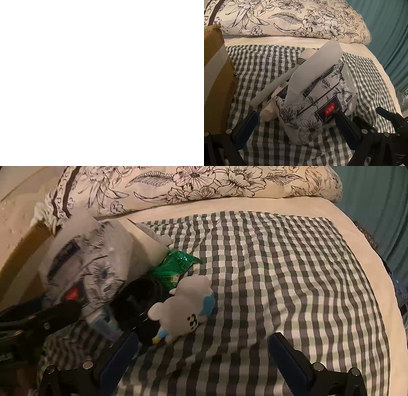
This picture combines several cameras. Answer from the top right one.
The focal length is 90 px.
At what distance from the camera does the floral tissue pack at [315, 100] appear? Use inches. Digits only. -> 4.2
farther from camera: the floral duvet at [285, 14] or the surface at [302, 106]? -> floral duvet at [285, 14]
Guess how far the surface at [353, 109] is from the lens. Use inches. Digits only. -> 7.2
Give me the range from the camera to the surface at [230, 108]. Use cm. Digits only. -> 14.2
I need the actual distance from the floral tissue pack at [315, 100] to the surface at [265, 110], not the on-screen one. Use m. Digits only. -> 0.097
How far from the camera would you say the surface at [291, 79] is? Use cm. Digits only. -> 8.5
